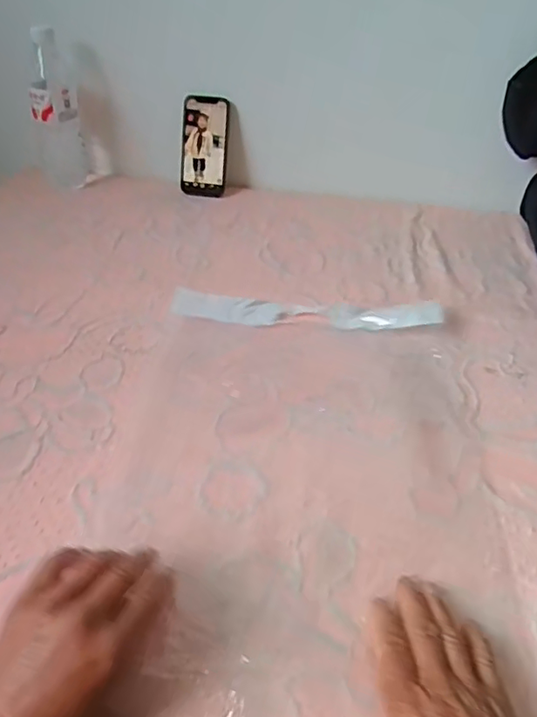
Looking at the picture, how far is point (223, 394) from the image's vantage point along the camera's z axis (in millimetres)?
538

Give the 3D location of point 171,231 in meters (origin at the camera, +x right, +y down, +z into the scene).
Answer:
(-0.138, -0.181, 0.793)

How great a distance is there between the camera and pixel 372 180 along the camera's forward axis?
108.2 centimetres

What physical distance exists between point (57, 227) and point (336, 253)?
39.8cm

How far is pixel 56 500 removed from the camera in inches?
17.48

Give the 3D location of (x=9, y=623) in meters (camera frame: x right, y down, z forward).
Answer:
(-0.143, 0.146, 0.306)

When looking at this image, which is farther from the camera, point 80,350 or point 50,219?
point 50,219

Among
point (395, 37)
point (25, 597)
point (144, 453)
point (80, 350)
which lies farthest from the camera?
point (395, 37)

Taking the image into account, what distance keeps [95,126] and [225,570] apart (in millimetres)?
776

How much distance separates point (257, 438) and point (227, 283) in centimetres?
26.0

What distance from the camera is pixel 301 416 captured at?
1.706 ft

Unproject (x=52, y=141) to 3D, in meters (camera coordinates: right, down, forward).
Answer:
(-0.329, -0.330, 0.849)

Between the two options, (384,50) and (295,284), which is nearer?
(295,284)

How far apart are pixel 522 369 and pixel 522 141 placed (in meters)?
0.367

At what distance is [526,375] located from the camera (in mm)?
587

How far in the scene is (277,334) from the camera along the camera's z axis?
0.614 meters

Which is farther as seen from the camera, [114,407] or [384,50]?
[384,50]

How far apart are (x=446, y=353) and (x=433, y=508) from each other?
210 mm

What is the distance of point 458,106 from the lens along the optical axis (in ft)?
3.300

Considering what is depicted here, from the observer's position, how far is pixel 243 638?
362 millimetres

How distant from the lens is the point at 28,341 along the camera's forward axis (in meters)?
0.590

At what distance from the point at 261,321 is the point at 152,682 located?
0.390 metres

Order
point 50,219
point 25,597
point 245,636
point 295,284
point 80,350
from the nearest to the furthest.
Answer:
point 25,597 → point 245,636 → point 80,350 → point 295,284 → point 50,219
